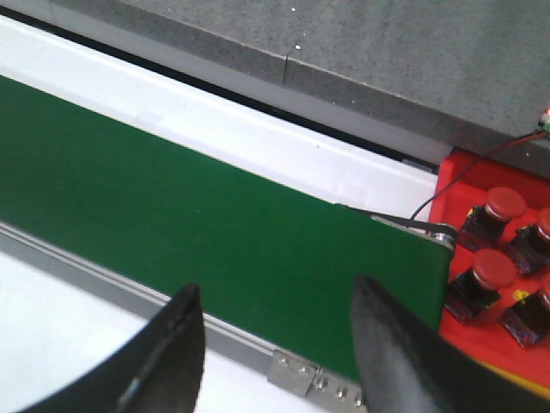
**Question:** Looking at this photo, what's the depth of the red tray at column 460, row 172?
**Answer:** 50.3 centimetres.

**Question:** Determine whether pixel column 125, row 94 is positioned at a distance of less than 30 centimetres from the camera. True or false?
**Answer:** False.

**Question:** Tell me by how much pixel column 430, row 156 is farther from the camera than pixel column 505, row 319.
**Answer:** 12.0 centimetres.

**Question:** What's the depth of pixel column 442, row 338 in this frame?
**Answer:** 8.1 centimetres.

